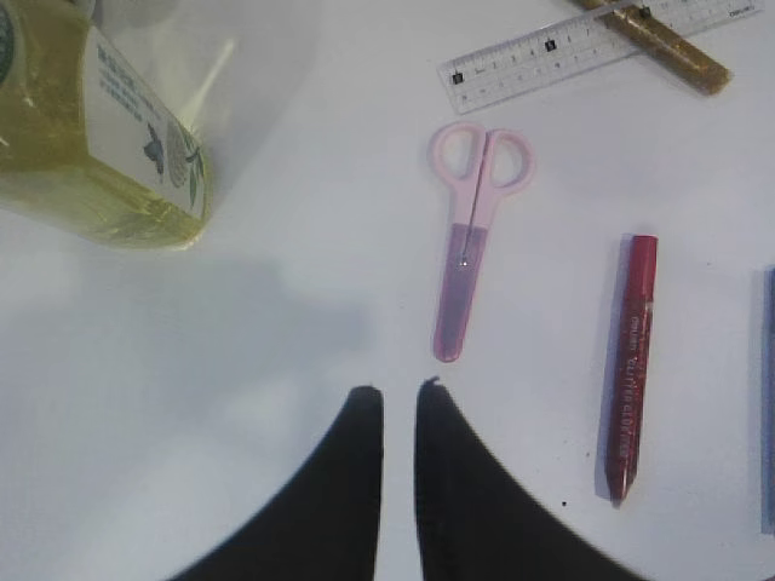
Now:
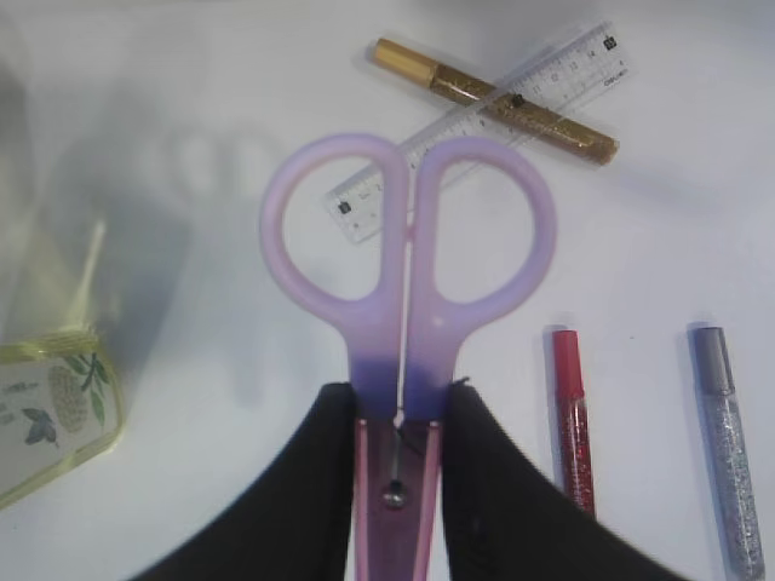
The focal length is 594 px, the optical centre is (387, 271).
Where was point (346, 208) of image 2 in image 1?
[459, 79]
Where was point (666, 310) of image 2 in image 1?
[748, 245]
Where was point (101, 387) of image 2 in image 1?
[198, 174]
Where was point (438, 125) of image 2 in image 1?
[563, 23]
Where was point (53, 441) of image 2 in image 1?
[160, 174]
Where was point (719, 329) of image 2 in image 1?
out of view
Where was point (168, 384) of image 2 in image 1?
[254, 199]
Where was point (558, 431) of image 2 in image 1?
[617, 334]
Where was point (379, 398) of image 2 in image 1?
moved
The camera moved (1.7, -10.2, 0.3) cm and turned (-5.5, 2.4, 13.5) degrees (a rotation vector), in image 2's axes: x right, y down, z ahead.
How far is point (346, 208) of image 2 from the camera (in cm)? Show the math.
Same point in image 1: (459, 79)
Lens distortion: small
Without the rotation = (459, 79) rotated by (5.5, -2.4, -13.5) degrees = (381, 6)
Parallax in y = 6 − 208 = -202 px
Pixels from centre = 6 − 271 = -265 px
Depth = (focal length × move down − pixels from centre × move ahead) / parallax = (594 × (-10.2) − (-265) × 0.3) / (-202) = (-6058.8 − (-79.5)) / (-202) = -5979.3 / (-202) = 29.6 cm
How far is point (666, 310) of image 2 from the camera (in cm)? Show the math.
Same point in image 1: (748, 245)
Lens distortion: small
Without the rotation = (748, 245) rotated by (5.5, -2.4, -13.5) degrees = (698, 109)
Parallax in y = 109 − 310 = -201 px
Pixels from centre = 109 − 271 = -162 px
Depth = (focal length × move down − pixels from centre × move ahead) / parallax = (594 × (-10.2) − (-162) × 0.3) / (-201) = (-6058.8 − (-48.6)) / (-201) = -6010.2 / (-201) = 29.9 cm
